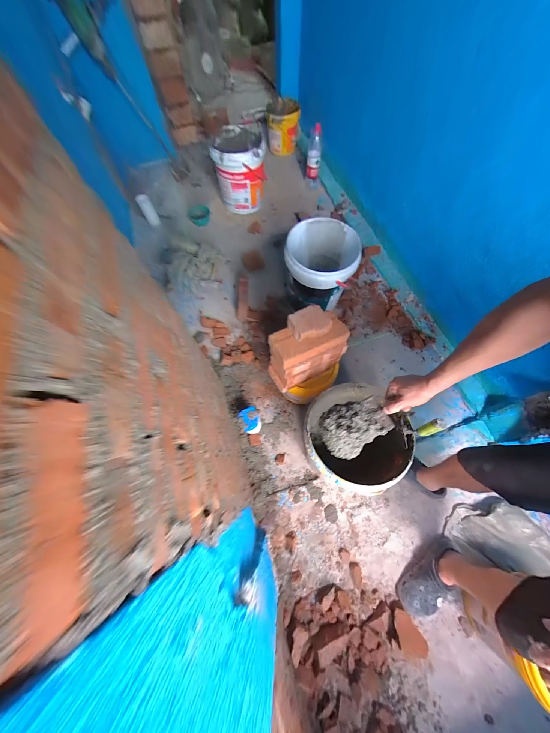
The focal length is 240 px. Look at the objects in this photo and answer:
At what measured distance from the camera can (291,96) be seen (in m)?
1.492

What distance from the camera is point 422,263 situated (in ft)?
4.422

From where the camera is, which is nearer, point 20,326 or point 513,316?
point 20,326

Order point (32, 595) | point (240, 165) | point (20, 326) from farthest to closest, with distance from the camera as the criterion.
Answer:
point (240, 165)
point (20, 326)
point (32, 595)

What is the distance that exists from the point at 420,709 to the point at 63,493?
3.998 ft

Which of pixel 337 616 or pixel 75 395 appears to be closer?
pixel 75 395

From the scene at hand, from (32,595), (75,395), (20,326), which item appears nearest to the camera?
(32,595)

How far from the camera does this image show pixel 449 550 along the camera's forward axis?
83.8 cm

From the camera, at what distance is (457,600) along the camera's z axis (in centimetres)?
78.6

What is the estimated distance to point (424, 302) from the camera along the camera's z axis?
4.199ft

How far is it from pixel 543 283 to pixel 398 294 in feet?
3.398

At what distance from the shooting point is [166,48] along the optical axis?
1.265m

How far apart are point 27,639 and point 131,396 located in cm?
18.9

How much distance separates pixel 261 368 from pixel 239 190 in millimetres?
1089

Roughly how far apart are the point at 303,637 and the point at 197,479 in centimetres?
77.0

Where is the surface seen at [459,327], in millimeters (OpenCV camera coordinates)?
(892, -189, 1163)

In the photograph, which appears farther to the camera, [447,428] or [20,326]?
[447,428]

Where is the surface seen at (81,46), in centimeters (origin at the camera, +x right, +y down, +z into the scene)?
(-84.1, -139.3, 105.0)

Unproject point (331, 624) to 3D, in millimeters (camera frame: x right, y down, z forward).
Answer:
(179, 821, 768)

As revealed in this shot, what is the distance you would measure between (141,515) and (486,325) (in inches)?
22.88

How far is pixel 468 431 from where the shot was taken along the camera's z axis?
1022 millimetres

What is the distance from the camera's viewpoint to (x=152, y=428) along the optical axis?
301 mm

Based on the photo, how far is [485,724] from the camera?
2.254ft
